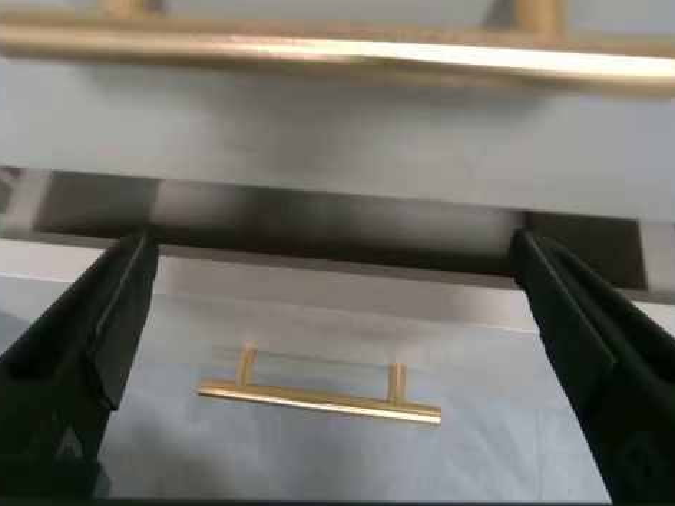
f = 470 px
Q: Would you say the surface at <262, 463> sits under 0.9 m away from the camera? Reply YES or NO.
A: YES
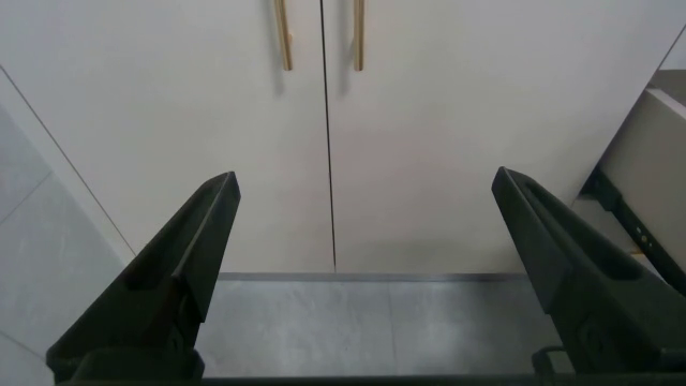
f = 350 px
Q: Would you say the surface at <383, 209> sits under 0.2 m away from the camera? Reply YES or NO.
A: NO
